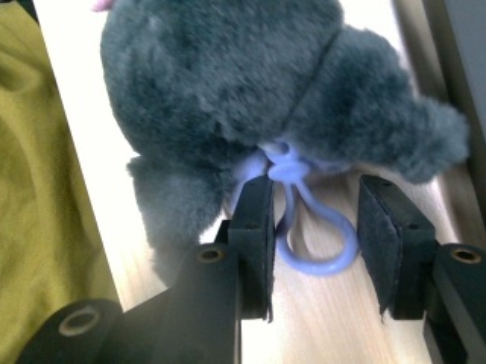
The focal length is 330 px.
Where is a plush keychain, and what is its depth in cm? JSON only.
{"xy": [249, 82], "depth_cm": 7.4}
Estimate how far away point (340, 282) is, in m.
0.119
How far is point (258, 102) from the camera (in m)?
0.077
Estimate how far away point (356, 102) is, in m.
0.074
